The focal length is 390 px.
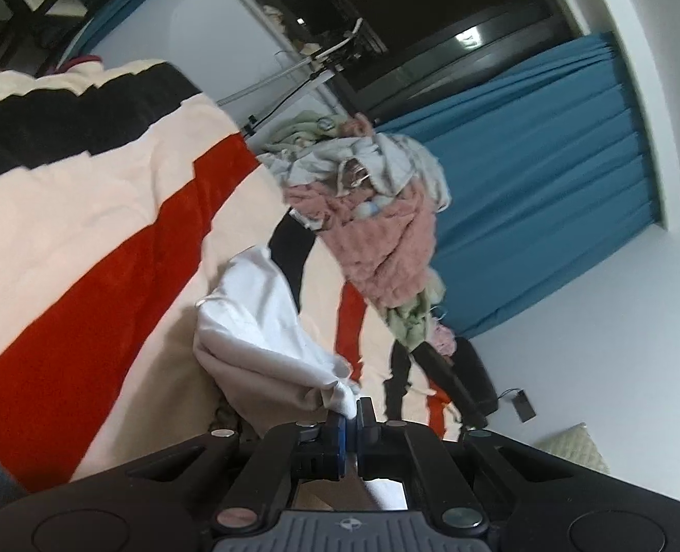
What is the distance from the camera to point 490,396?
183.2 centimetres

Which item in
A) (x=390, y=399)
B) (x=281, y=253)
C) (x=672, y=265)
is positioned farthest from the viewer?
(x=672, y=265)

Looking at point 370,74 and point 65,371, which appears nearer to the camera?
point 65,371

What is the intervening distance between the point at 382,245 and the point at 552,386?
1.232 m

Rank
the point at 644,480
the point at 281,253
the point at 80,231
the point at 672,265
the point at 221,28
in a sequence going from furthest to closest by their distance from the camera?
the point at 672,265 > the point at 221,28 > the point at 644,480 > the point at 281,253 > the point at 80,231

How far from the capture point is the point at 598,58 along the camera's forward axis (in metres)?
1.473

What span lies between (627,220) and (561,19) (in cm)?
131.7

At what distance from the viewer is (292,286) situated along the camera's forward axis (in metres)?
0.621

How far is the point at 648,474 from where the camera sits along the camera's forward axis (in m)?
1.061

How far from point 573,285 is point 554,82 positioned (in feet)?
4.098

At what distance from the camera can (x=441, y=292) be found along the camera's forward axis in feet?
6.515

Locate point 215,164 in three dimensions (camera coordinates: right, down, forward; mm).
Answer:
(-198, -181, 576)

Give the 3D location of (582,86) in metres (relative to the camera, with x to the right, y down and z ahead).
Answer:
(1.273, -1.060, 1.569)

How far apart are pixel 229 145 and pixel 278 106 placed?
857 millimetres

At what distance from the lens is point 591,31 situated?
4.826 ft

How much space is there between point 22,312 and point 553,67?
215.5cm

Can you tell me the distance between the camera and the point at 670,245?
1751mm

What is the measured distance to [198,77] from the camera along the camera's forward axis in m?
1.514

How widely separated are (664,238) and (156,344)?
2735 mm

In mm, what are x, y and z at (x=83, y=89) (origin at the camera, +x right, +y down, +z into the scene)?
(-279, -213, 314)

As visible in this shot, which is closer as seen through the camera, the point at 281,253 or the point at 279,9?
the point at 281,253

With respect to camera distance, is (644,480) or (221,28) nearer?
(644,480)

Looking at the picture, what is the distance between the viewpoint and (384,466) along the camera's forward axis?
97 mm
